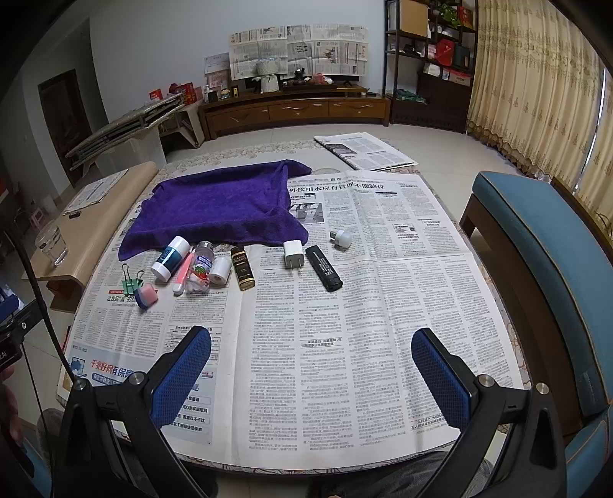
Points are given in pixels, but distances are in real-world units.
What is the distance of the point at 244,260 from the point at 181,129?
2189mm

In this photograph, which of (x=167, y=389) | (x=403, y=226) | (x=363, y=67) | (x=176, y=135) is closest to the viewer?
(x=167, y=389)

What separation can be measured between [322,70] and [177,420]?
2.472m

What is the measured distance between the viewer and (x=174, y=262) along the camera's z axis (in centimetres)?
33.8

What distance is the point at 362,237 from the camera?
0.378 metres

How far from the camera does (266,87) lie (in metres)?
1.679

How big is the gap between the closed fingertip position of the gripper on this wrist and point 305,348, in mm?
154

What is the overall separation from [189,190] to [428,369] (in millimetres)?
598

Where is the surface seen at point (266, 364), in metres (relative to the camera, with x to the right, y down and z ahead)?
(-0.053, 0.120, 0.254)

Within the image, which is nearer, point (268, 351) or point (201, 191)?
point (268, 351)

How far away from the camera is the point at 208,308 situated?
305mm

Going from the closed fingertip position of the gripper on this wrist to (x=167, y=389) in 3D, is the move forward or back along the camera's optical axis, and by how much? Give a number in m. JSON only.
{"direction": "back", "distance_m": 0.066}

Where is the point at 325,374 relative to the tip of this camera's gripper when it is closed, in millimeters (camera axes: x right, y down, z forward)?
(15, 91, 116)

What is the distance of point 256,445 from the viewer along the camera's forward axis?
191 millimetres

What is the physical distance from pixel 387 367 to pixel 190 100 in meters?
2.571

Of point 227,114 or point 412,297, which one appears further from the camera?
point 227,114

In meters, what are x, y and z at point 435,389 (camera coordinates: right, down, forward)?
(0.051, 0.052, 0.077)

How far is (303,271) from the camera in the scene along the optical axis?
1.124ft

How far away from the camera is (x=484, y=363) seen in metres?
0.227

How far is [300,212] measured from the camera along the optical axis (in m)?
0.434

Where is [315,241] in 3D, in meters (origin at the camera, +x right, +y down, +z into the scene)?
(0.006, -0.032, 0.381)

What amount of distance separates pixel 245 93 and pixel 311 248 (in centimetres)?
218.1

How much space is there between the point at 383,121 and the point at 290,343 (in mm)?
2373

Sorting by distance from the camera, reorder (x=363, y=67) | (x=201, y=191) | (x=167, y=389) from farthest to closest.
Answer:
(x=363, y=67), (x=201, y=191), (x=167, y=389)

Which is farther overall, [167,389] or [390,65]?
[390,65]

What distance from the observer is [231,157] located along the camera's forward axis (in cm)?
63.4

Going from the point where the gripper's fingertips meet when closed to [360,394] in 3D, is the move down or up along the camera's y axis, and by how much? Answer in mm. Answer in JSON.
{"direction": "down", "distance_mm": 109}
